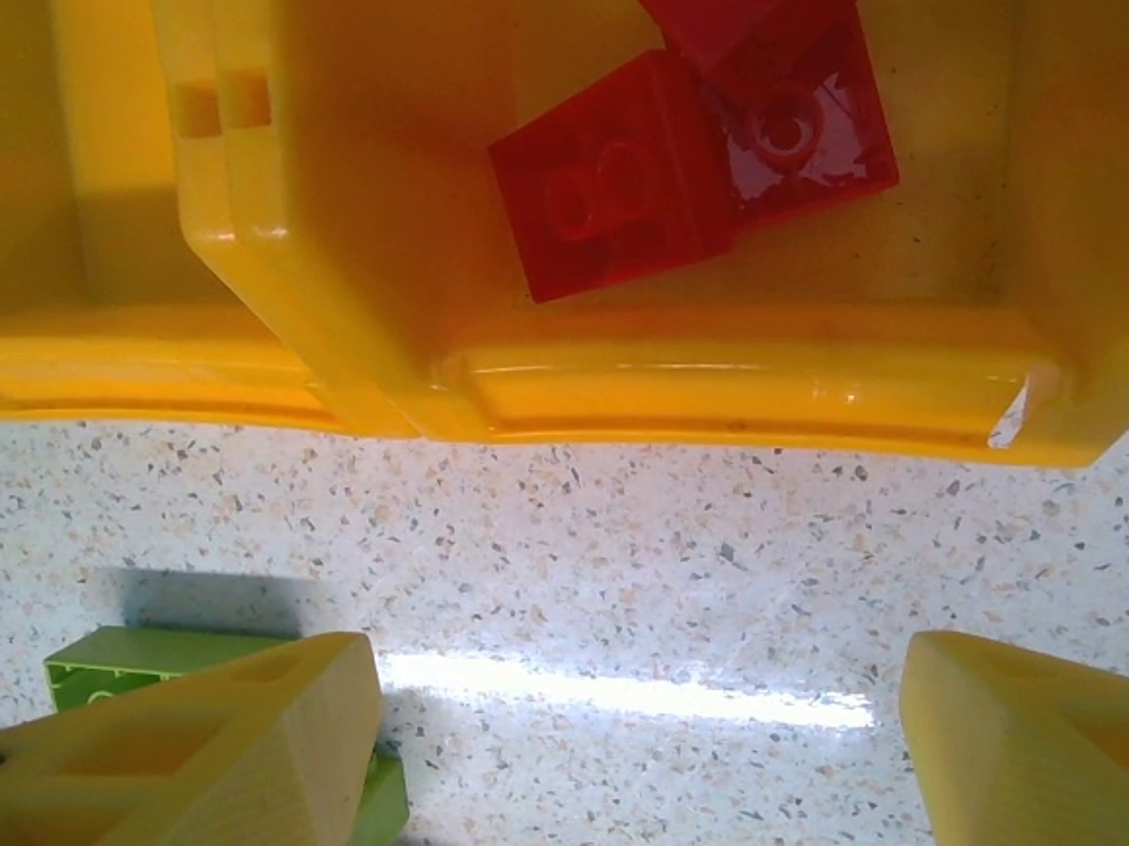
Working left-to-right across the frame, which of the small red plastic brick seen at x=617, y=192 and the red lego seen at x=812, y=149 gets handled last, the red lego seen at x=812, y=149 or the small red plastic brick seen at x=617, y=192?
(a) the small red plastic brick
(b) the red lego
b

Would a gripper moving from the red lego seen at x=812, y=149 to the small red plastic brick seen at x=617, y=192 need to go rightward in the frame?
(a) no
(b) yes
a

